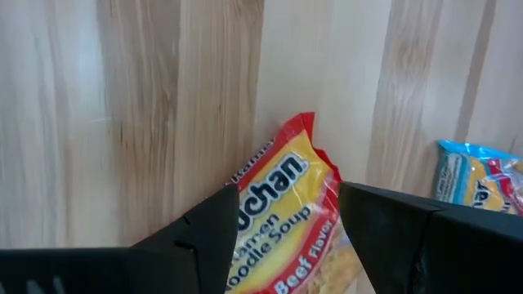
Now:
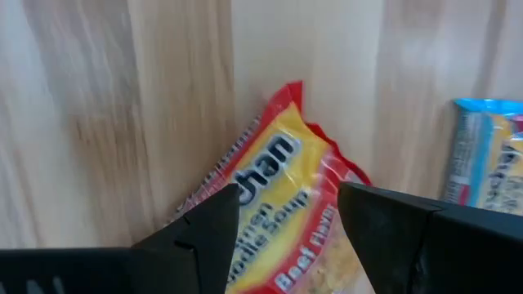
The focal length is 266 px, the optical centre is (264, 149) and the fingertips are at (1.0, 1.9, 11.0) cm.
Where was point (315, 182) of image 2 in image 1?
[317, 199]
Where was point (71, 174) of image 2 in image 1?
[107, 173]
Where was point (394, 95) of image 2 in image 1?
[388, 131]
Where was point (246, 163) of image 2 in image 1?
[261, 178]
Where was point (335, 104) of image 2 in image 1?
[338, 134]
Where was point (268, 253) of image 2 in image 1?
[270, 260]
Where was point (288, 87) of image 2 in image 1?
[300, 116]
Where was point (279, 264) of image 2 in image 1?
[279, 271]
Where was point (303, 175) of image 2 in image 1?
[308, 192]
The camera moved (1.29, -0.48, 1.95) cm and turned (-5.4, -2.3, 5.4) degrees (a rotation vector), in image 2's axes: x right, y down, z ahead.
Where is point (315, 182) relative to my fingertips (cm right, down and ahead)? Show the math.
Same point in image 1: (317, 199)
Lens distortion: small
Corrected for the turn = (317, 199) rotated by (5.4, 2.3, -5.4) degrees = (331, 168)
Shift in x = 331 - 315 = 16 px
Pixels from centre = 331 - 264 = 67 px
Depth = (focal length * move right - pixels from centre * move ahead) / shift = (266 * 1.29 - 67 * 1.95) / 16 = (343.14 - 130.65) / 16 = 212.49 / 16 = 13.3 cm
Right of the camera = (x - centre x) * depth / focal length = (315 - 264) * 13.3 / 266 = 2.6 cm
Down from the camera = (y - centre y) * depth / focal length = (182 - 149) * 13.3 / 266 = 1.7 cm
Offset = (right, down, depth) - fingertips = (2.6, 1.7, 13.3) - (1.0, 1.9, 11.0) = (1.6, -0.2, 2.3) cm
Would closing now pinch that exact spot? no
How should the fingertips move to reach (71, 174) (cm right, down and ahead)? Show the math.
Same point in image 1: (107, 173)
Lens distortion: small
Corrected for the turn = (107, 173) rotated by (5.4, 2.3, -5.4) degrees = (124, 161)
Shift in x = 124 - 71 = 53 px
Pixels from centre = 124 - 264 = -140 px
Depth = (focal length * move right - pixels from centre * move ahead) / shift = (266 * 1.29 - (-140) * 1.95) / 53 = (343.14 - (-273)) / 53 = 616.14 / 53 = 11.6 cm
Right of the camera = (x - centre x) * depth / focal length = (71 - 264) * 11.6 / 266 = -8.4 cm
Down from the camera = (y - centre y) * depth / focal length = (174 - 149) * 11.6 / 266 = 1.1 cm
Offset = (right, down, depth) - fingertips = (-8.4, 1.1, 11.6) - (1.0, 1.9, 11.0) = (-9.4, -0.8, 0.6) cm
Would closing now pinch that exact spot? no
